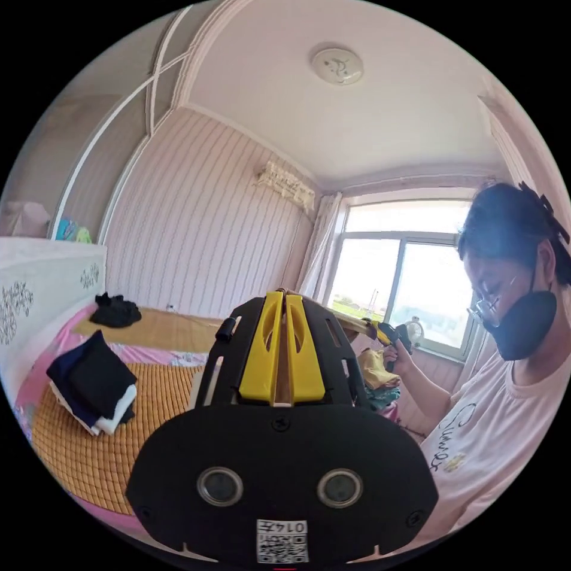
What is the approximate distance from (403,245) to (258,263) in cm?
238.2

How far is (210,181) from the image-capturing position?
199.1 centimetres

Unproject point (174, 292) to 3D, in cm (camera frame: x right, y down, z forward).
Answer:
(-154.2, 9.3, 205.6)

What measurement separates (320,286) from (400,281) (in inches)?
55.68

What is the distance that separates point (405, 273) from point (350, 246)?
4.007 ft

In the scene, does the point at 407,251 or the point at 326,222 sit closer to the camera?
the point at 407,251

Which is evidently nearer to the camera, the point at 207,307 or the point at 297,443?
the point at 297,443

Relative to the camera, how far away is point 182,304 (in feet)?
7.045

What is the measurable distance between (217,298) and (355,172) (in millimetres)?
3283

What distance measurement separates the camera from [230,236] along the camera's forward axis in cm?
240.8

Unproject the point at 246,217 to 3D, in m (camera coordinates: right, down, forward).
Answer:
(-0.606, -1.060, 2.487)

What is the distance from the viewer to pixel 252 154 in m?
2.230

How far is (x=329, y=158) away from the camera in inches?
94.83

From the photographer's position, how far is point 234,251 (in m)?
2.505

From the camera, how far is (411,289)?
6.573 feet

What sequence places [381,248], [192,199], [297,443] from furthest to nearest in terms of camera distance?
[381,248]
[192,199]
[297,443]

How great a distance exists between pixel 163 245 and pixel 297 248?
229.5 centimetres

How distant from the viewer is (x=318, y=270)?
316.2 centimetres

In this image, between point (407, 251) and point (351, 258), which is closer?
point (407, 251)

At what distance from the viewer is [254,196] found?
246.2cm

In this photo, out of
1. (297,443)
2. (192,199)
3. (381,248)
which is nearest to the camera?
(297,443)

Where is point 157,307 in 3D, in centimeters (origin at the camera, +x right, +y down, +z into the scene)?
(-177.3, 29.4, 193.0)

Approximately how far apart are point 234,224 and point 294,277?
1.541 metres
